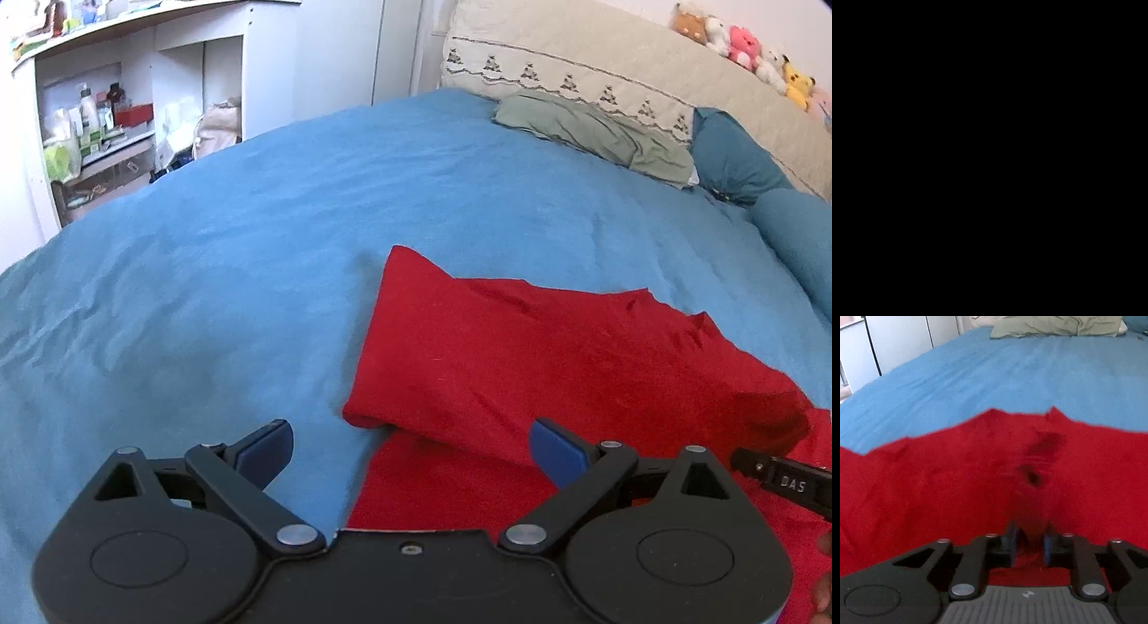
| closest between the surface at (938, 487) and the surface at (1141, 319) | surface at (938, 487) |
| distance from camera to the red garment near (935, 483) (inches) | 8.7 |
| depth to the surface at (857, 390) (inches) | 31.9 |
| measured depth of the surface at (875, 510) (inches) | 8.3 |
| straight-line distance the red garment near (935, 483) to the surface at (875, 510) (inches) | 2.9 |
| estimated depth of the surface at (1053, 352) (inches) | 22.2 |
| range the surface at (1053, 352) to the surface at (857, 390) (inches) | 32.6 |
